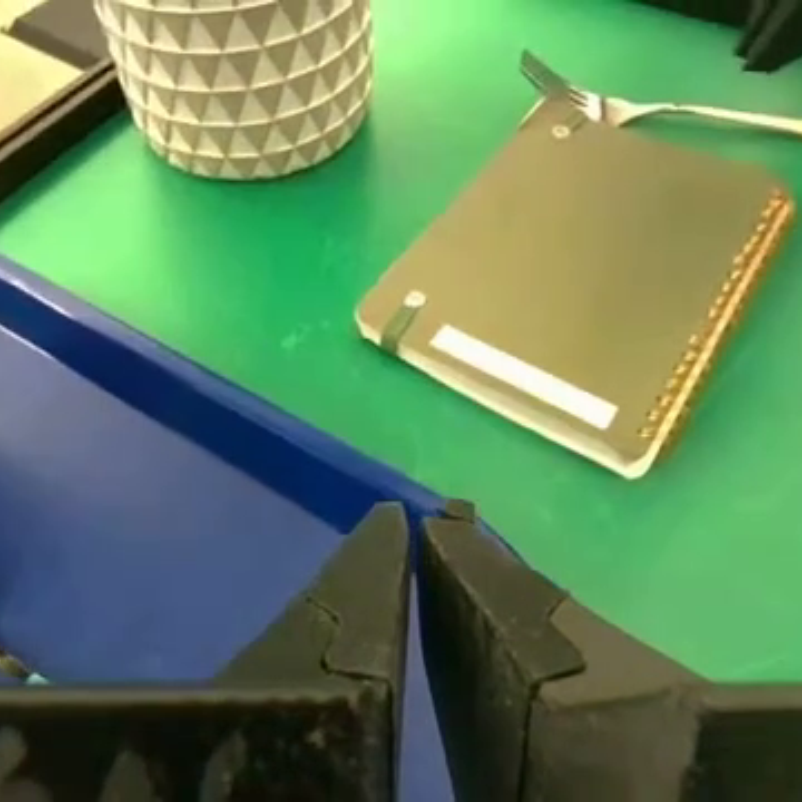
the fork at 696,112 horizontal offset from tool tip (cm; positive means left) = -16.8
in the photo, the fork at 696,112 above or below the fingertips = above
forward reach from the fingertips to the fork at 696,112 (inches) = 11.7
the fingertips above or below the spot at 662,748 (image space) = above
